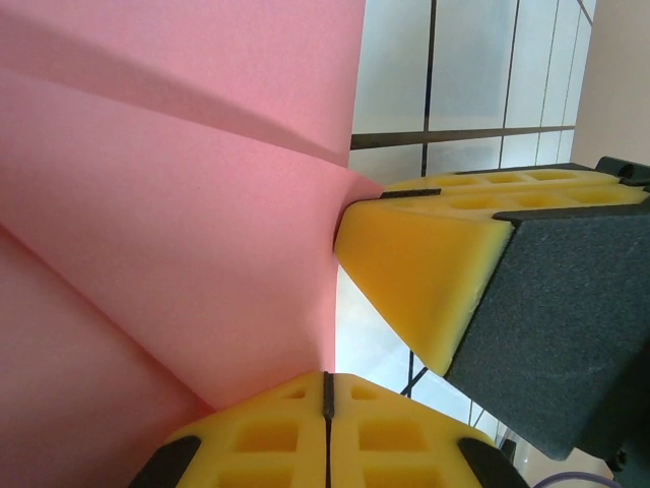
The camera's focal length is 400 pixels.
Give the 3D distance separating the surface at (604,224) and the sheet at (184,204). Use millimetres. 70 millimetres
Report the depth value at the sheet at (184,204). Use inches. 2.5 inches
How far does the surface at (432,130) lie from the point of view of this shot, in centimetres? 14.1 centimetres
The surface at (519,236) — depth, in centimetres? 7.0 centimetres
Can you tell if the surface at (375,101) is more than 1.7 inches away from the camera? Yes
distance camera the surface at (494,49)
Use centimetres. 17.9 centimetres
